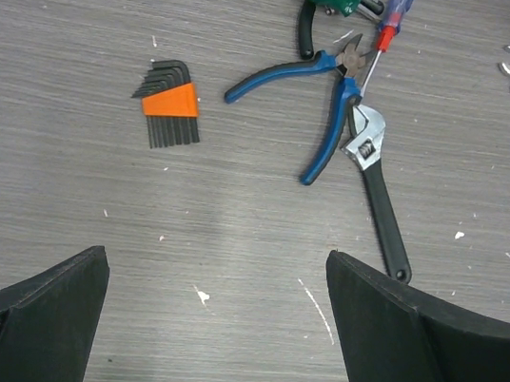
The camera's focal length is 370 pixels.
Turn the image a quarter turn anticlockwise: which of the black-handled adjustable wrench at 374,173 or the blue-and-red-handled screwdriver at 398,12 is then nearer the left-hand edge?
the blue-and-red-handled screwdriver
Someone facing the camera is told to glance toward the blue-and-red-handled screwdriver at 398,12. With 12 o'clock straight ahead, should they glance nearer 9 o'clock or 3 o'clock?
9 o'clock
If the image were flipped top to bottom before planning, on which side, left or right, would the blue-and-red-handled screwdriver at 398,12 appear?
right
